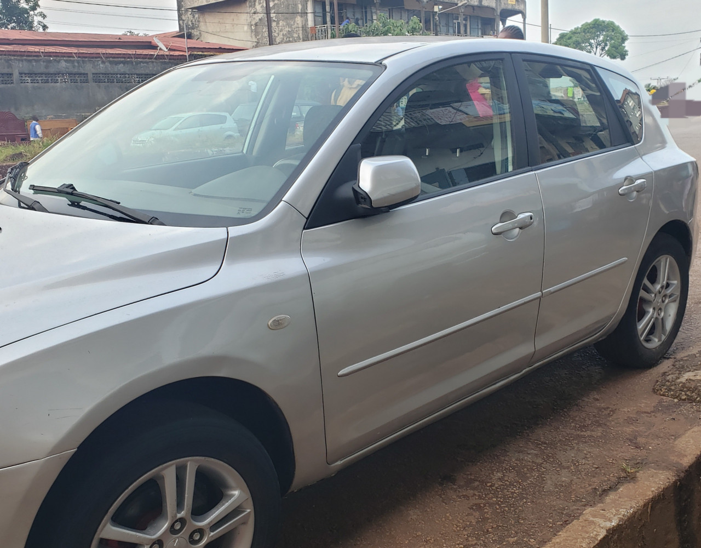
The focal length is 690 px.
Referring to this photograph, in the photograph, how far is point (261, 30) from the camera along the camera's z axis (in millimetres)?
38719

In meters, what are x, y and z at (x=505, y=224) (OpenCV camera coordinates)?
(0.58, -0.19, 2.60)

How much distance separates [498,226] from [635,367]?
1694 millimetres

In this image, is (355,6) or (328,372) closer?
(328,372)

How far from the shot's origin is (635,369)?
12.4 ft

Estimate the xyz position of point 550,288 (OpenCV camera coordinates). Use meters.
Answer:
(0.82, 0.06, 2.82)

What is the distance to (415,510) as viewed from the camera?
256 cm

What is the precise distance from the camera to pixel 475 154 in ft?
8.80

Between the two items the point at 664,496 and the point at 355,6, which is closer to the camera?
the point at 664,496

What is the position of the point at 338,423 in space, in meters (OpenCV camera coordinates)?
(-0.04, 0.46, 2.14)

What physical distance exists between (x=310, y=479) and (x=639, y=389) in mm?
2128

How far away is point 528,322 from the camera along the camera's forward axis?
9.11 ft

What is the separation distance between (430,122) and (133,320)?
4.56 ft

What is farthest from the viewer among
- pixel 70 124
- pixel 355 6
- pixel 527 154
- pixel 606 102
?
pixel 355 6

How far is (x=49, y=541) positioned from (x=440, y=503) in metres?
1.47

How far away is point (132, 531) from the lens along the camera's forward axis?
169 centimetres

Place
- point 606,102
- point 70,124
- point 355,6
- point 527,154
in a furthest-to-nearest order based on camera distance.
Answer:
1. point 355,6
2. point 70,124
3. point 606,102
4. point 527,154

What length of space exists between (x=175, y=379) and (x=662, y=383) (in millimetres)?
2765

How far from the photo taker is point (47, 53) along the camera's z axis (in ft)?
82.0

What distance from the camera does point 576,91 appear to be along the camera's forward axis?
3.24 meters

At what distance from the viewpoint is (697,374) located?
357 centimetres

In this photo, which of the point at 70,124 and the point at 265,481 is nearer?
the point at 265,481

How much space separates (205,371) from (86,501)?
407 millimetres
